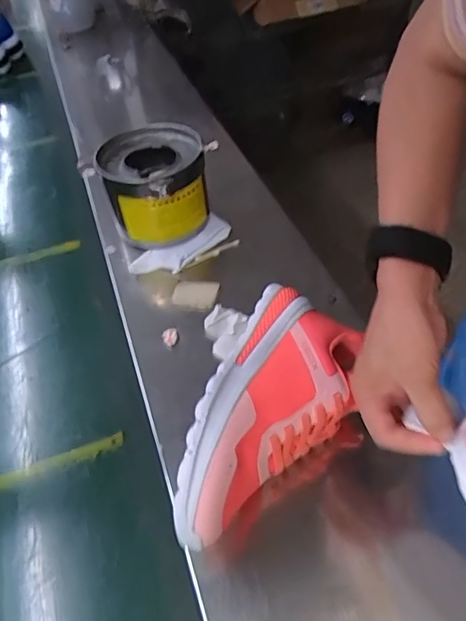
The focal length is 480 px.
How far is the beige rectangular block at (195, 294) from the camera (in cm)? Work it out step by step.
Edges: (171, 296), (217, 296)
Actual size ≈ 5.8 cm
Size in pixels = 217 − 171 = 46 px
Distance from the camera = focal length × actual size ÷ size in pixels = 480 × 5.8 ÷ 46 = 60.5 cm
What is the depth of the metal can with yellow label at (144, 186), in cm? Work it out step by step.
Edges: (151, 124), (151, 248)
Actual size ≈ 17.5 cm
Size in pixels = 248 − 124 = 124 px
Distance from the camera = focal length × actual size ÷ size in pixels = 480 × 17.5 ÷ 124 = 67.7 cm
